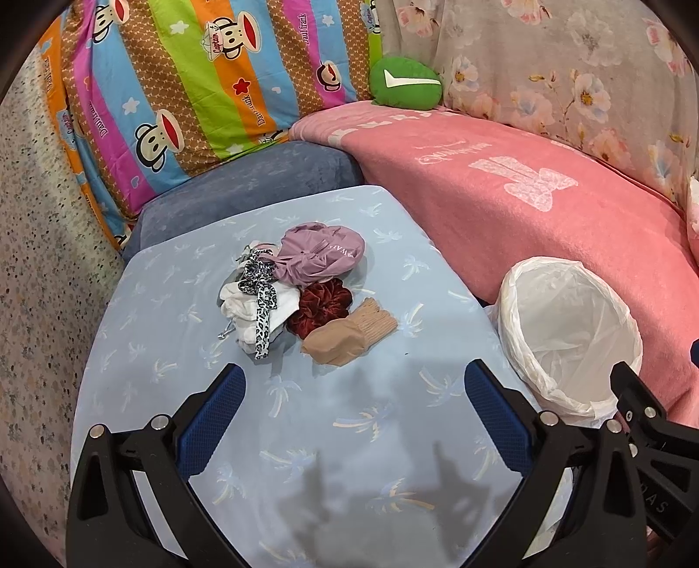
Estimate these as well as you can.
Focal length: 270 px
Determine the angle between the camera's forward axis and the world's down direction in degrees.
45 deg
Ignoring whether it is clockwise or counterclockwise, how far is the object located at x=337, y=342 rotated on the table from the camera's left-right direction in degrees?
40 deg
